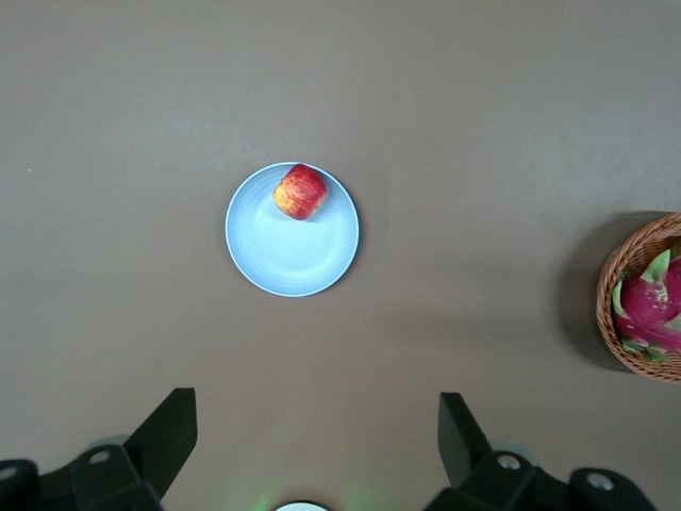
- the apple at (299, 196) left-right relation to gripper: Left.
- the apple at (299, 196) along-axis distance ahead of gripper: 0.399 m.
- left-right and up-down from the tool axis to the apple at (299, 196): Left: 0.050 m, up: 0.113 m.
